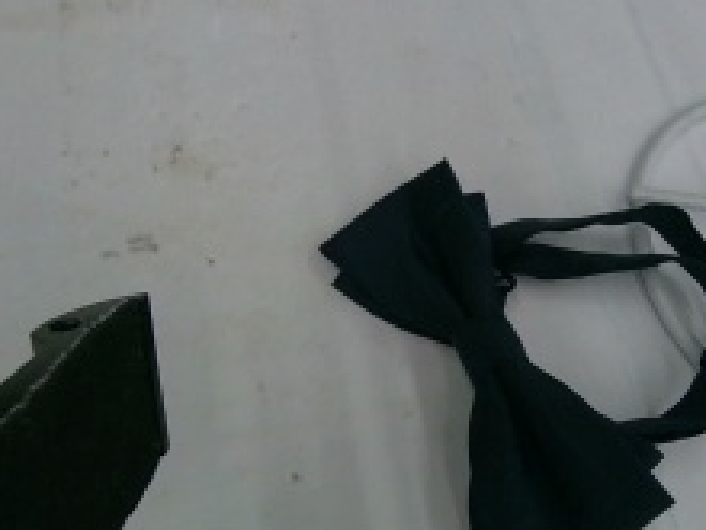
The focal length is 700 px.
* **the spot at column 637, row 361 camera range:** 0.208 m
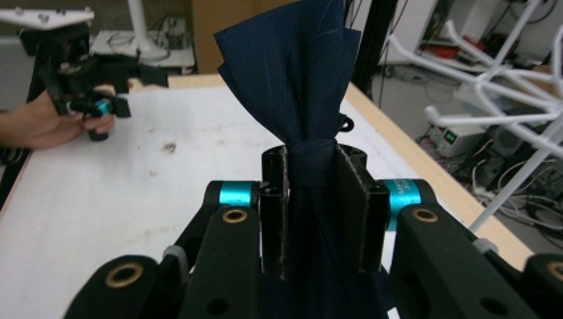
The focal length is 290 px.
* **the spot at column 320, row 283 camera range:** 0.094 m
